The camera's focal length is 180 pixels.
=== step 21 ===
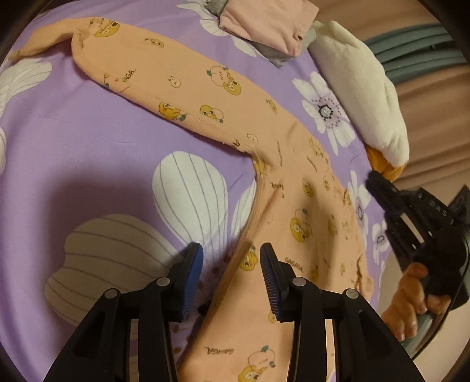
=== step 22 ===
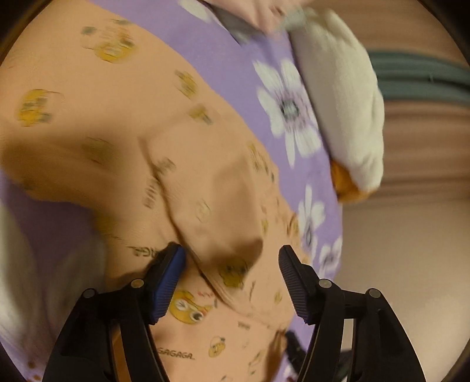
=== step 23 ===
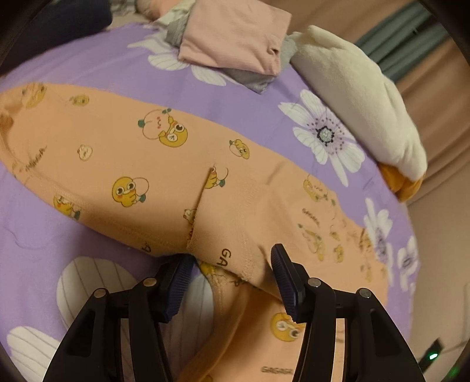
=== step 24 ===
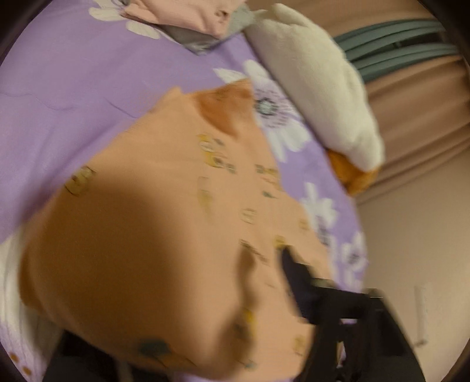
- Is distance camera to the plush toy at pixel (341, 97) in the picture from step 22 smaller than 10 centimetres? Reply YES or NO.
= NO
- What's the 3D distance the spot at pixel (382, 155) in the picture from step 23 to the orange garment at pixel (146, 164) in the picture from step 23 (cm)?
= 49.4
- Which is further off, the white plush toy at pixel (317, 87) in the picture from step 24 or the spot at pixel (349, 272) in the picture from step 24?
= spot at pixel (349, 272) in the picture from step 24
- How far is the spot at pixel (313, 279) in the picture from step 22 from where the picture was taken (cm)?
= 7.9
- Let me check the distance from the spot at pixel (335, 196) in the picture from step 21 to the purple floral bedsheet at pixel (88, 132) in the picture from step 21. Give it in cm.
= 35.3
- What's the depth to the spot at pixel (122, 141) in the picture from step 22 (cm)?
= 7.7
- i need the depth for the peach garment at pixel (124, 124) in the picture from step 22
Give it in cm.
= 7.7
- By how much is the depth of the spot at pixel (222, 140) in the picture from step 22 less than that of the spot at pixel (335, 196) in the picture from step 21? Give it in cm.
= 15.0
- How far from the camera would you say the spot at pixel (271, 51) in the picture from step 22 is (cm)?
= 26.3
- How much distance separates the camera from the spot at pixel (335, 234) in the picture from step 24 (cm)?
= 43.0
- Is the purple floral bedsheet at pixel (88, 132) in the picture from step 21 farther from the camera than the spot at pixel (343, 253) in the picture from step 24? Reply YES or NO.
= NO
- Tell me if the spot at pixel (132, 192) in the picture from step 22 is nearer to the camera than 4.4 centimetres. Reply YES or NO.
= NO
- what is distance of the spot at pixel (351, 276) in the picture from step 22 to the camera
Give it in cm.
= 99.7
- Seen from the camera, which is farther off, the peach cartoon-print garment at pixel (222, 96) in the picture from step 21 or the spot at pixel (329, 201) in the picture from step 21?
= spot at pixel (329, 201) in the picture from step 21
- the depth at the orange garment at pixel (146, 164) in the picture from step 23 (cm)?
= 11.4
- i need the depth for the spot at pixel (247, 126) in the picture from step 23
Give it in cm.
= 20.9
